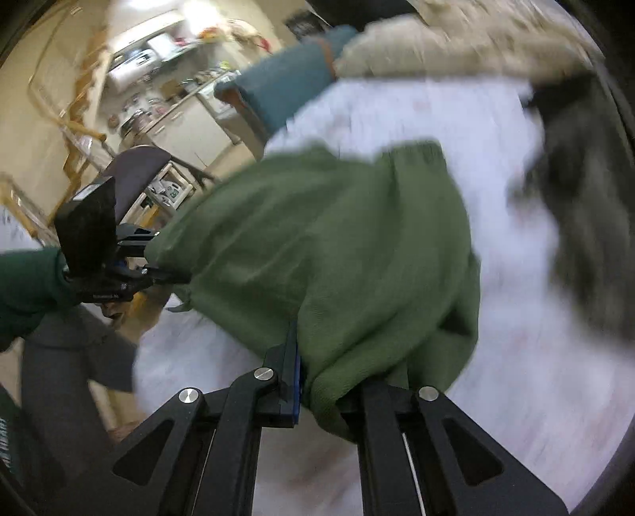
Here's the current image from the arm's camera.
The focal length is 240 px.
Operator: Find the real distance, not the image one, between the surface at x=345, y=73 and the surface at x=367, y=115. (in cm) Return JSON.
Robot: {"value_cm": 37.1}
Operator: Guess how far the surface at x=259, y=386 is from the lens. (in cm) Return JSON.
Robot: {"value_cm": 7.0}
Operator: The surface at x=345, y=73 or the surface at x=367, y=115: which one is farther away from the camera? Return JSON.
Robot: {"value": "surface at x=345, y=73"}
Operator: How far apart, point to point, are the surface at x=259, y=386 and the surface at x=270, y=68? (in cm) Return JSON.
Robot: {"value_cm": 64.6}
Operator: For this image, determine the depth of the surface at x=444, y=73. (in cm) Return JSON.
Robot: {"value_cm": 42.2}
